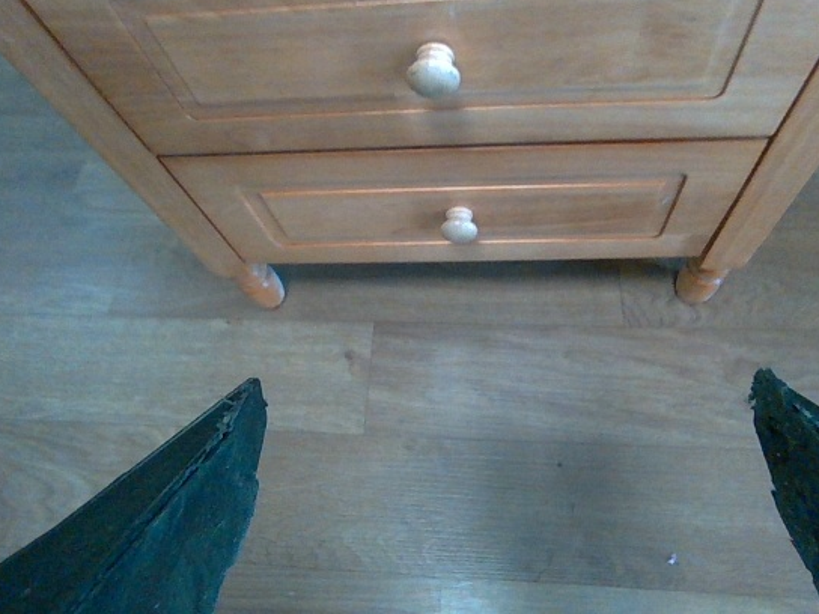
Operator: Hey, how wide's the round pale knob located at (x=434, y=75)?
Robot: My estimate is 2.3cm.
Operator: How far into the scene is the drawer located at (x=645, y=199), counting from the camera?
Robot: Approximately 40.0cm.
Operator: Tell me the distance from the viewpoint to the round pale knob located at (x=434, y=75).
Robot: 27.8cm, roughly.
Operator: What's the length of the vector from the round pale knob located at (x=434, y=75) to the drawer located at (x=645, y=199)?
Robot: I'd say 18.9cm.
